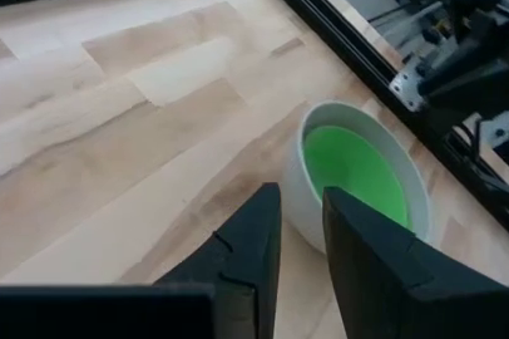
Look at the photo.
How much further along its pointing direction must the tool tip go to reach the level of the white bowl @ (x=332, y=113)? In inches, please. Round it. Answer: approx. 11 inches
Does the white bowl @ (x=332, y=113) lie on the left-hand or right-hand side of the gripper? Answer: right
